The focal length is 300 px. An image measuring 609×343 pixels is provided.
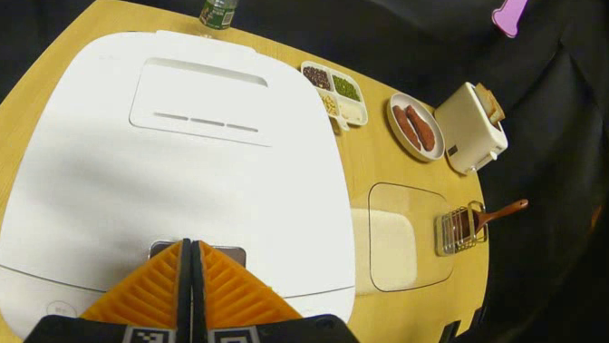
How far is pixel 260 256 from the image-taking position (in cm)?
16.6

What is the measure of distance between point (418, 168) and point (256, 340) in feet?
1.89

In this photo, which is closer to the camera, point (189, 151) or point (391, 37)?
point (189, 151)

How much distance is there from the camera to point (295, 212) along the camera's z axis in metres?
0.19

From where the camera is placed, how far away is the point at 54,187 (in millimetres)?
116

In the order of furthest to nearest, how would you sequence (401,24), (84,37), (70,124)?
(401,24)
(84,37)
(70,124)

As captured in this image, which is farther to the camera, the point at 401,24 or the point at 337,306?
the point at 401,24

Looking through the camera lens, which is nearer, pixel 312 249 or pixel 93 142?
pixel 93 142

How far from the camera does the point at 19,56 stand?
380 millimetres

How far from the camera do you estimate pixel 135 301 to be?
0.09 m

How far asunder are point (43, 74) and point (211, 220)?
1.263 ft

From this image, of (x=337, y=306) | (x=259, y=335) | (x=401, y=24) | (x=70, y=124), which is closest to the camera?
(x=259, y=335)

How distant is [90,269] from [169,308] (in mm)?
63

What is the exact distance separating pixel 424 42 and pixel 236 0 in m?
0.57

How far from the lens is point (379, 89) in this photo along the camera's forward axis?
0.67 metres

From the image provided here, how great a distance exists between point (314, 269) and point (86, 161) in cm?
16.1

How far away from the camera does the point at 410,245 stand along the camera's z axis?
444 mm

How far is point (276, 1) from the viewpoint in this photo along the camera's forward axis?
0.53m

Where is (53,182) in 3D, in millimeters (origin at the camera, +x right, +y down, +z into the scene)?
(-136, 13, 116)

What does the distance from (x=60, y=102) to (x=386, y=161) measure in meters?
0.51

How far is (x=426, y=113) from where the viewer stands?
27.14 inches

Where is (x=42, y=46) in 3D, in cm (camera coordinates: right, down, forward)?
(-63.7, -35.0, 43.4)

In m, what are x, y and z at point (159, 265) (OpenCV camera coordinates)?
(-0.060, 0.051, 0.113)
